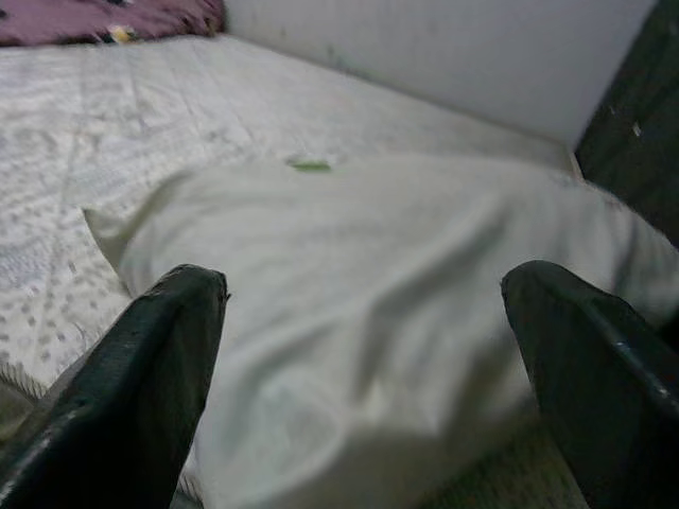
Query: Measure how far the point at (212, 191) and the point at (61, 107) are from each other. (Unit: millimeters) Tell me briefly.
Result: Somewhere around 560mm.
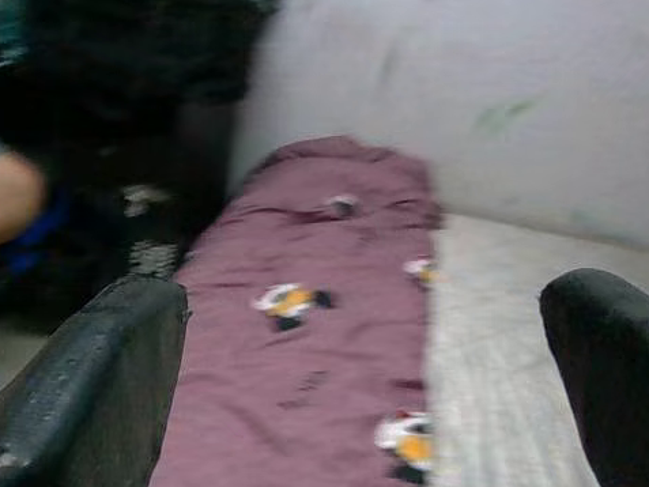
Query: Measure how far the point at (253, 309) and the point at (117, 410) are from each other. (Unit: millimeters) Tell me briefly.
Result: Somewhere around 801mm.
